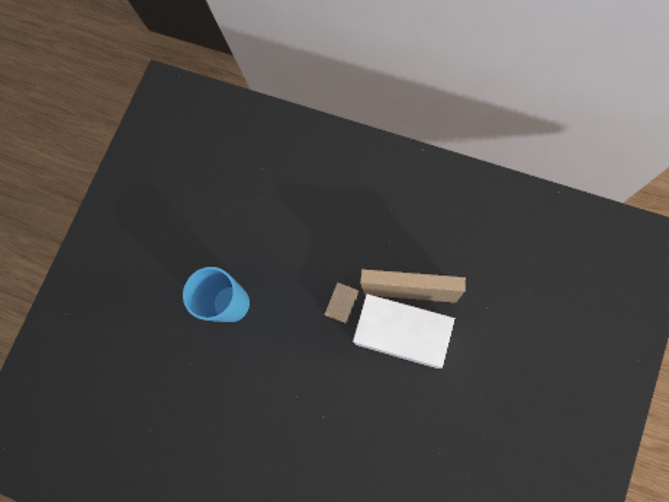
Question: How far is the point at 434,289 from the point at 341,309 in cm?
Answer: 16.3

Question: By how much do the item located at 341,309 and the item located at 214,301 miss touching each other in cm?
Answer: 12.2

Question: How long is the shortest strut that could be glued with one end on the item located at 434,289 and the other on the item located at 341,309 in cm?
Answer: 0.9

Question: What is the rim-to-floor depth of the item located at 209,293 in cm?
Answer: 9.9

